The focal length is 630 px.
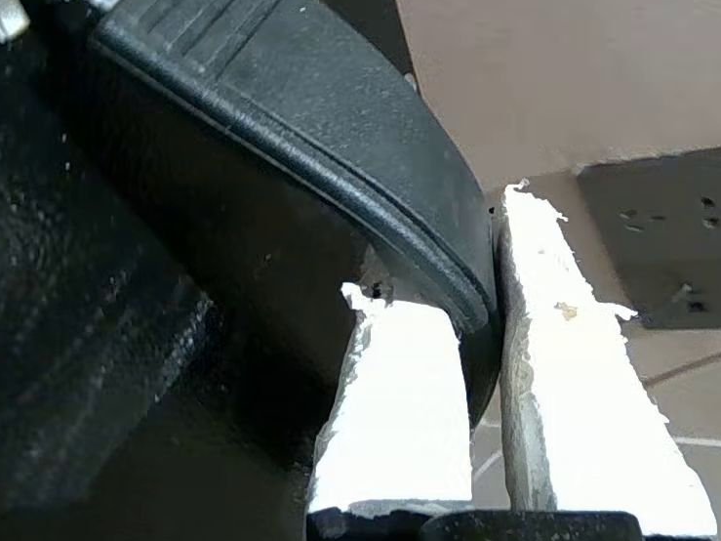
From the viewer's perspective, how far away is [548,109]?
34.3cm

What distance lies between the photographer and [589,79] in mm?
317

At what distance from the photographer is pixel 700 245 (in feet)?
1.25

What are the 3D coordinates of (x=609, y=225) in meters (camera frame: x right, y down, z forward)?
(0.164, -0.030, 0.396)

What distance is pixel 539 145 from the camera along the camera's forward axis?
14.42 inches

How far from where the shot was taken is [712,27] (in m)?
0.27

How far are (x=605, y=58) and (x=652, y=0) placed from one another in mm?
38

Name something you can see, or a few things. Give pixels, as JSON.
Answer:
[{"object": "case handle", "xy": [296, 99]}]

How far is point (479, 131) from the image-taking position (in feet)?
1.23

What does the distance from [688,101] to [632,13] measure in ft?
0.20

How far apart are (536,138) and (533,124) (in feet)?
0.04

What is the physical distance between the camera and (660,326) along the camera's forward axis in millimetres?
470

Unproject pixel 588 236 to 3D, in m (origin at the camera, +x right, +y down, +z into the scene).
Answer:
(0.156, -0.023, 0.413)

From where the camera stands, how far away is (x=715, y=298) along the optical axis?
417 millimetres
